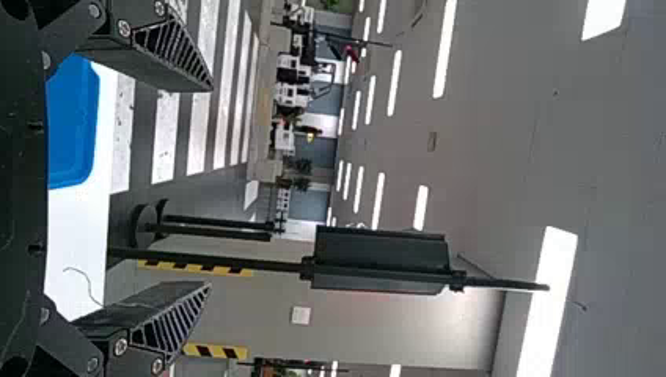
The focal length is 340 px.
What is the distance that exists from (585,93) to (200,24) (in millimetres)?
2970

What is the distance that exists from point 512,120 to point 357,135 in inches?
242.78

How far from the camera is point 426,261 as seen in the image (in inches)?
68.66

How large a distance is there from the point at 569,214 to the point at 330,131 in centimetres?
749.9

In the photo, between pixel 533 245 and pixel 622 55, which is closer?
pixel 622 55

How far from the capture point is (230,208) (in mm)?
5014

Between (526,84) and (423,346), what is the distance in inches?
83.41

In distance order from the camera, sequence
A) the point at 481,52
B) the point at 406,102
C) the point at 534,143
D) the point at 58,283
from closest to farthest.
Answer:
1. the point at 58,283
2. the point at 534,143
3. the point at 481,52
4. the point at 406,102

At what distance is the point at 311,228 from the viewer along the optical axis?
30.670 feet

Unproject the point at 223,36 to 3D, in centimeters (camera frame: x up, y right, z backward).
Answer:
(164.7, -120.8, -371.7)

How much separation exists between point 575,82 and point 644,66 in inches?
16.85

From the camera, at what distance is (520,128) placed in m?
2.590

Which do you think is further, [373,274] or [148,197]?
[148,197]

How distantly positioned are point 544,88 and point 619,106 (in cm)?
63.3

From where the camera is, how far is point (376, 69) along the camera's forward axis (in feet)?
25.981

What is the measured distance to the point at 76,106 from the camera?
13.55 inches

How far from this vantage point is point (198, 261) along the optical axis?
1575 millimetres

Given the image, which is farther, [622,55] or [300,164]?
[300,164]

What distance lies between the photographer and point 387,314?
244.2 cm

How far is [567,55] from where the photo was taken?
2.182 metres

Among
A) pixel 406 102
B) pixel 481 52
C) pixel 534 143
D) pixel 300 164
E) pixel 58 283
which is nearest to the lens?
pixel 58 283

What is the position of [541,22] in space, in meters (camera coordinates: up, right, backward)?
(1.207, 1.524, -2.477)

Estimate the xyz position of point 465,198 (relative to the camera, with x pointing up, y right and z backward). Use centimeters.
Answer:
(-11.8, 128.2, -330.0)
